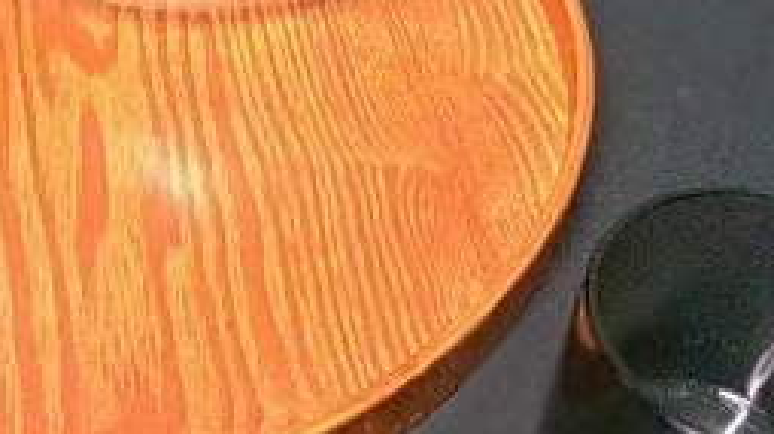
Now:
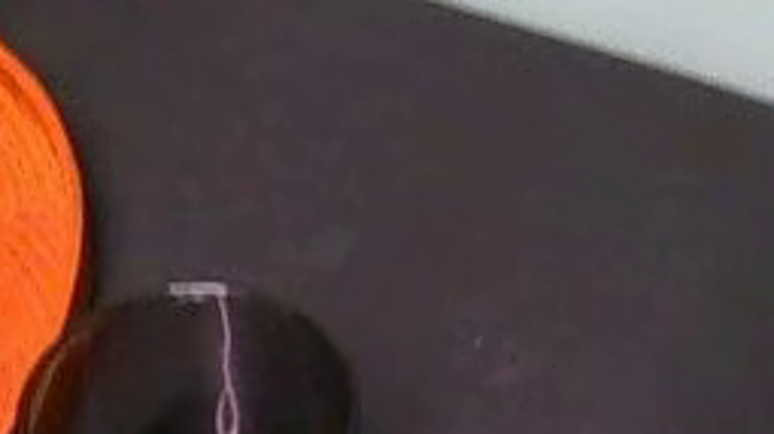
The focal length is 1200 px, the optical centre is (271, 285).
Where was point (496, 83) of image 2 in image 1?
out of view
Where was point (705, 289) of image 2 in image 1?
out of view
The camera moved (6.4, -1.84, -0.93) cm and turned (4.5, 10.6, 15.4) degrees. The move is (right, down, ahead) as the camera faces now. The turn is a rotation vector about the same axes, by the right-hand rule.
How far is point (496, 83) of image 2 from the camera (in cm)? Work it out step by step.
Match in image 1: out of view, so can't triangulate
Depth ≈ 39.2 cm
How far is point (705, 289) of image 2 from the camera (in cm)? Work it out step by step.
Match in image 1: out of view, so can't triangulate
Depth ≈ 31.8 cm
